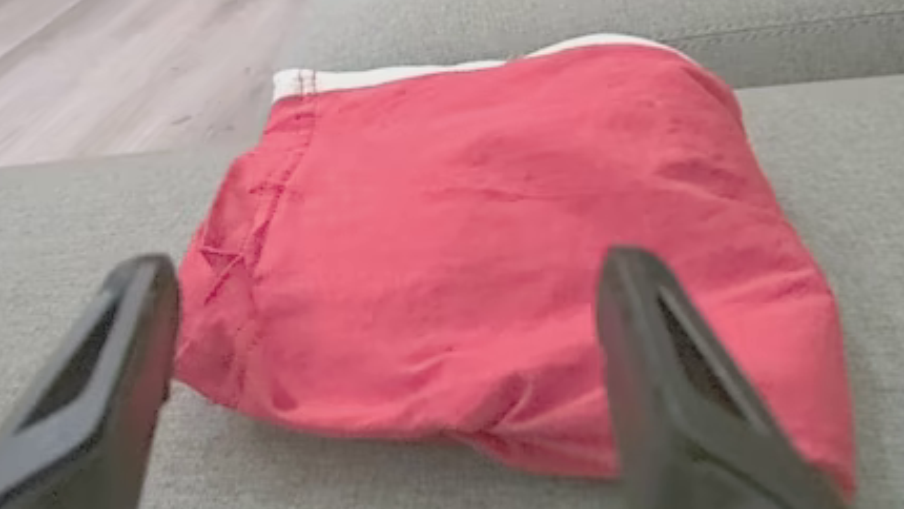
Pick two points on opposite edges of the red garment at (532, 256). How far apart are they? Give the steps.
Physical span ≈ 16.3 cm
Endpoints: (193, 240), (819, 270)
Span in the image = √((819 - 193)² + (270 - 240)²) = 627 px
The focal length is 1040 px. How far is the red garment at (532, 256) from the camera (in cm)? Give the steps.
Distance = focal length · physical span / span in the image = 1040 · 16.3 / 627 = 27.0 cm
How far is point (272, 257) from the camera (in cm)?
27.8
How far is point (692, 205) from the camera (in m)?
0.270
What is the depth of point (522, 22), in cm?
65.0
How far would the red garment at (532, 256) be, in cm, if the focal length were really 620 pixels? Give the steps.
Distance = focal length · physical span / span in the image = 620 · 16.3 / 627 = 16.1 cm
